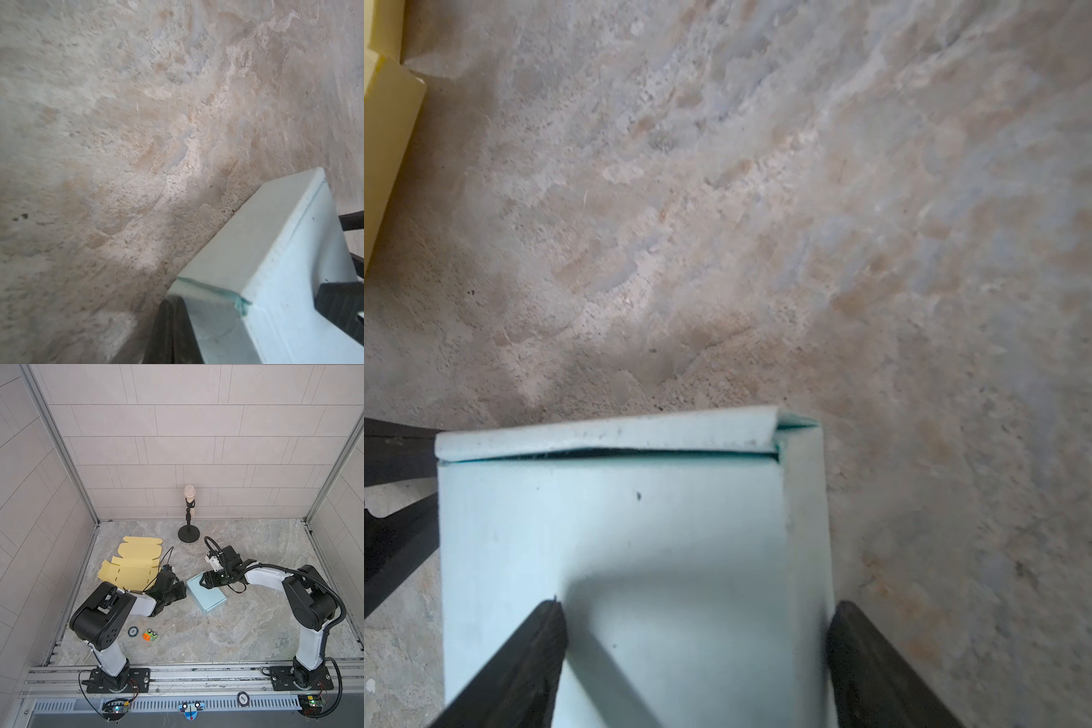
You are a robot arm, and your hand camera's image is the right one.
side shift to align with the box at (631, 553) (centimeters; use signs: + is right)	-1.1
